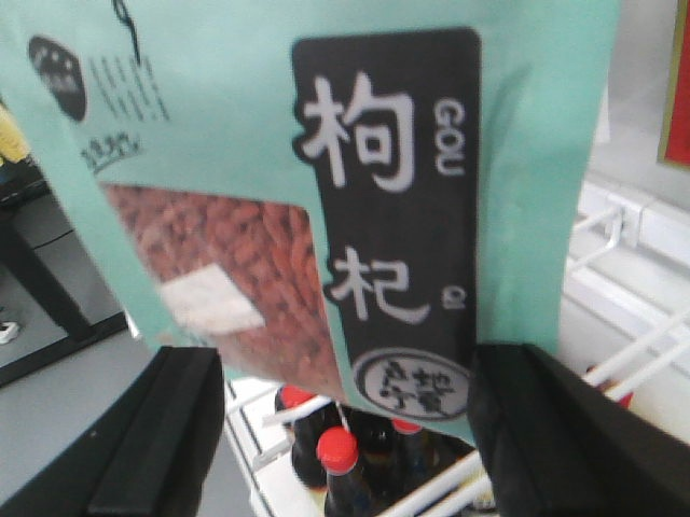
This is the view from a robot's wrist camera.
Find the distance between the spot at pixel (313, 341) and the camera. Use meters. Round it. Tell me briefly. Relative to the camera, the spot at pixel (313, 341) sits at a depth of 0.14 meters.
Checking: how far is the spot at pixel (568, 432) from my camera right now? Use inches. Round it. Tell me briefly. From the lens, the spot at pixel (568, 432) is about 3 inches away.
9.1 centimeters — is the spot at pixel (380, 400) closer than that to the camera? No.
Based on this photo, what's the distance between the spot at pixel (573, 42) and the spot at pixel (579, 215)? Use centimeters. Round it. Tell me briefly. From the spot at pixel (573, 42) to the spot at pixel (579, 215) it is 37 centimeters.
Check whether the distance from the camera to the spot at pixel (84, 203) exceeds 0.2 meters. No.
